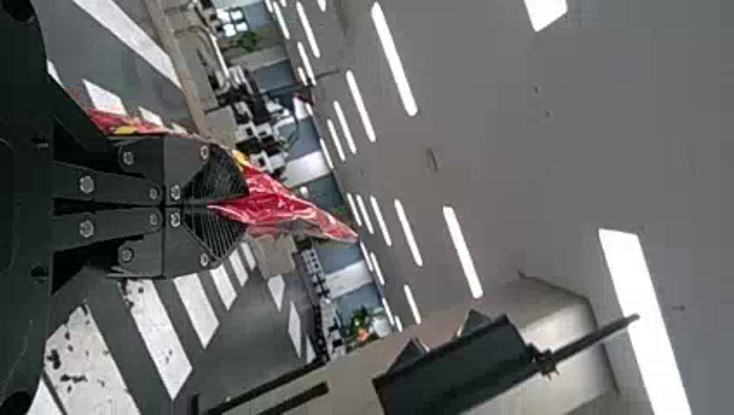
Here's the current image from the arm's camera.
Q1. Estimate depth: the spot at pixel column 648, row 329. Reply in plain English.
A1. From the lens, the spot at pixel column 648, row 329 is about 209 centimetres away.

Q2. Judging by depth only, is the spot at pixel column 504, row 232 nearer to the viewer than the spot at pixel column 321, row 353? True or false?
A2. True

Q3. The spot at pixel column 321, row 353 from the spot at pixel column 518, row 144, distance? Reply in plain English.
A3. The spot at pixel column 518, row 144 lies at a distance from the spot at pixel column 321, row 353 of about 789 centimetres.

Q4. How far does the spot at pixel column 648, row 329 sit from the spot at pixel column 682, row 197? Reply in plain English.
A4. From the spot at pixel column 682, row 197 to the spot at pixel column 648, row 329 it is 89 centimetres.

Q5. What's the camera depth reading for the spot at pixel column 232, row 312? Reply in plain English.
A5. The distance from the camera to the spot at pixel column 232, row 312 is 404 centimetres.

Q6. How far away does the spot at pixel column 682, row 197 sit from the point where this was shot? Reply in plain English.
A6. The camera sees the spot at pixel column 682, row 197 at a depth of 162 centimetres.

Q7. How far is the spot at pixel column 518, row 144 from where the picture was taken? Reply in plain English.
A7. The spot at pixel column 518, row 144 has a depth from the camera of 261 centimetres.

